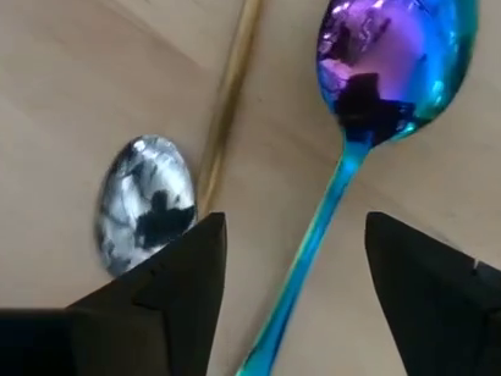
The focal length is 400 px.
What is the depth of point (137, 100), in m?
0.135
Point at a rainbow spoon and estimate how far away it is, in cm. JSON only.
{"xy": [384, 48], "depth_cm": 11.0}
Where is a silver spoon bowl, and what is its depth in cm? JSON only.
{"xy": [147, 198], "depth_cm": 13.9}
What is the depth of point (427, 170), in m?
0.132
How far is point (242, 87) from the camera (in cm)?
13.2
